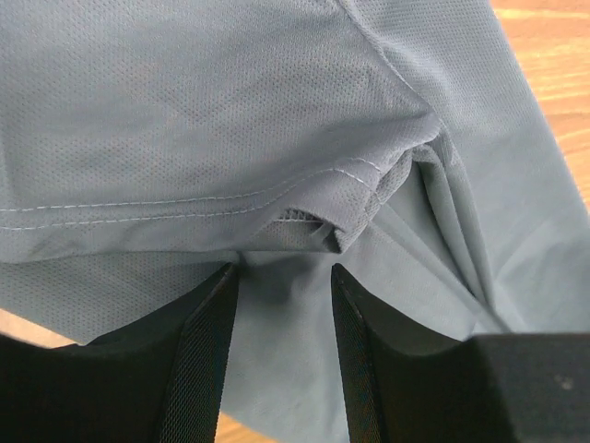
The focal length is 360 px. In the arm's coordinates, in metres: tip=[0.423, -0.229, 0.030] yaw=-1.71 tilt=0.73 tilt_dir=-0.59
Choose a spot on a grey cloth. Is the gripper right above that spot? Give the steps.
Grey cloth: pixel (286, 138)
Where the gripper would land: (277, 266)
Error right in the picture ~ 0.005 m
Error up in the picture ~ 0.053 m
Picture right, in the arm's axes = (cos(yaw), sin(yaw)) = (cos(-1.71), sin(-1.71)) = (-0.139, -0.990)
Picture up, in the arm's axes = (-sin(yaw), cos(yaw)) = (0.990, -0.139)
Move = error right * picture right + error up * picture up = 0.005 * (-0.139, -0.990) + 0.053 * (0.990, -0.139) = (0.052, -0.012) m
Goal = tip + move = (0.423, -0.229) + (0.052, -0.012) = (0.475, -0.241) m
Distance to move = sqrt(0.052**2 + (-0.012)**2) = 0.053 m
Lined up (within 0.02 m)? 0.053 >= 0.02, so no
